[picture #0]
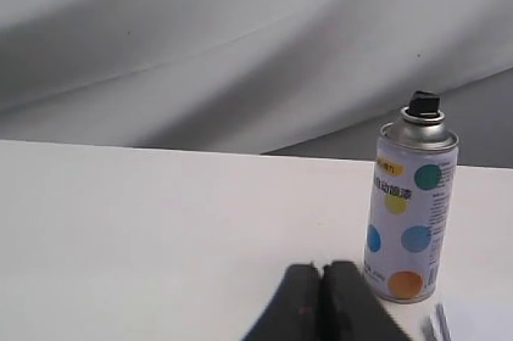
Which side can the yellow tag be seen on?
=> right
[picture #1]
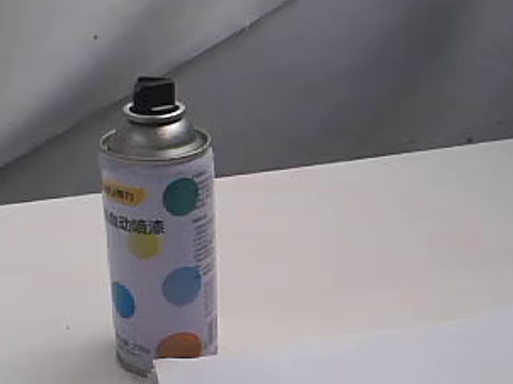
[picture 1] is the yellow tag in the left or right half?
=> left
